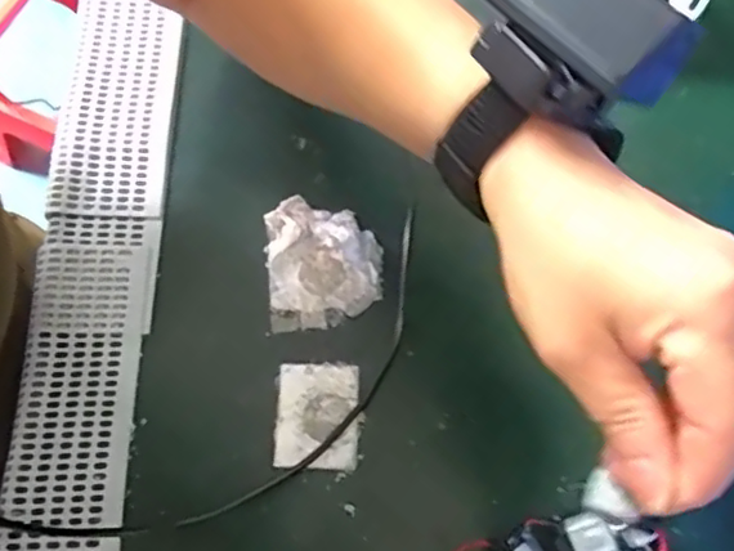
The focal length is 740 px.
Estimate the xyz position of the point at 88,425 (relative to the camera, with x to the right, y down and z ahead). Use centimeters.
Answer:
(-12.2, 6.5, 32.5)

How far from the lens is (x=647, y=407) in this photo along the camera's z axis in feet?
0.699

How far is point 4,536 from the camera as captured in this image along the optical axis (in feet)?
0.998

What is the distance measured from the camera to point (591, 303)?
20.7 cm

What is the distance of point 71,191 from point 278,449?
0.530ft

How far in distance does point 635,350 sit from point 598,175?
56 mm

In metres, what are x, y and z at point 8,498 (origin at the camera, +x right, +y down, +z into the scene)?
(-0.149, 0.093, 0.310)

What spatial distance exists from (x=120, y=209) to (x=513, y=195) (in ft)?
0.691

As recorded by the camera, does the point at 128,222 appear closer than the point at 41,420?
No

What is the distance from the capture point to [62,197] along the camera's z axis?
0.359 m

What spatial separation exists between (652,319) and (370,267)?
0.175 meters

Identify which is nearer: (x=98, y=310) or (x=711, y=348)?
(x=711, y=348)

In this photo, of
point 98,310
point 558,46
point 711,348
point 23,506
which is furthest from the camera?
point 98,310

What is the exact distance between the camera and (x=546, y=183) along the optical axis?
229mm

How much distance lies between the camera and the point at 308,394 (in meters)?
0.335

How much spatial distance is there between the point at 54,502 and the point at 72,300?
0.292 ft

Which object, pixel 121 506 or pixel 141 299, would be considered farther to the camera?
pixel 141 299

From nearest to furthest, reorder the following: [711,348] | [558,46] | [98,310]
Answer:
[711,348]
[558,46]
[98,310]

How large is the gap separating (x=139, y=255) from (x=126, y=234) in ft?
0.041

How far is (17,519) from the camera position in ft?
1.006

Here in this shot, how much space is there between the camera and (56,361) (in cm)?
33.2

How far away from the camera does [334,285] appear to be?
13.84 inches

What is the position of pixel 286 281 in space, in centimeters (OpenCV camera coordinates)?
(-3.8, 0.3, 35.2)
